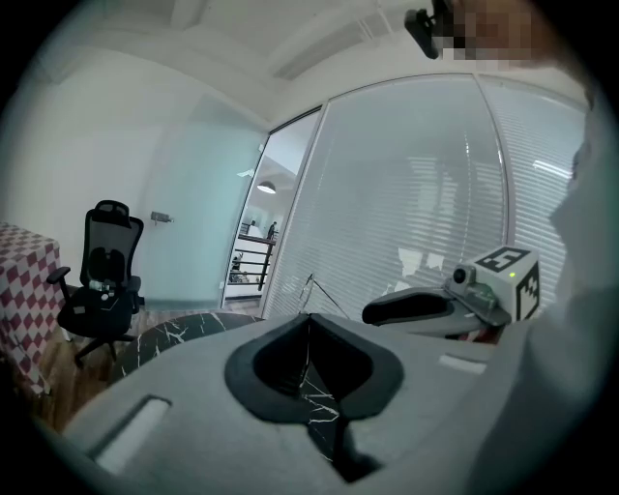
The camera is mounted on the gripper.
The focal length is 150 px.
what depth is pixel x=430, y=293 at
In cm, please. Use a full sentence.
In camera coordinates, pixel x=430, y=293 has a depth of 13.9 centimeters.
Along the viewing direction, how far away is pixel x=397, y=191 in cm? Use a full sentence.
From the viewpoint of this photo, pixel x=397, y=191 is 57.0 centimeters away.
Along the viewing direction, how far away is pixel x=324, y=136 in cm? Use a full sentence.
Along the camera's viewing axis, pixel x=324, y=136 is 92.0 centimeters out.
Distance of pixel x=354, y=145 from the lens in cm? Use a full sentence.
In this image, the depth of pixel x=354, y=145 is roughly 74.7 centimeters.
